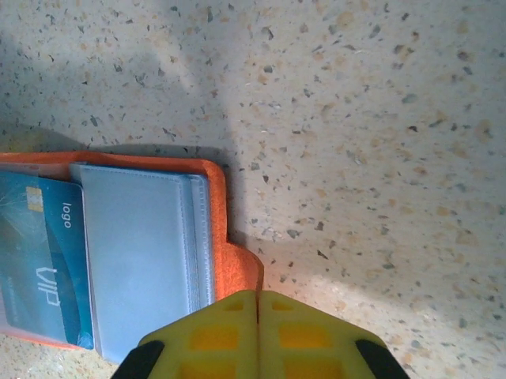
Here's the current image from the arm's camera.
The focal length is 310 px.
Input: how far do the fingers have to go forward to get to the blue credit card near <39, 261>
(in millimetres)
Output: Approx. 40 millimetres.
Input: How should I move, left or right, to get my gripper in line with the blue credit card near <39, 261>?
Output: Left.
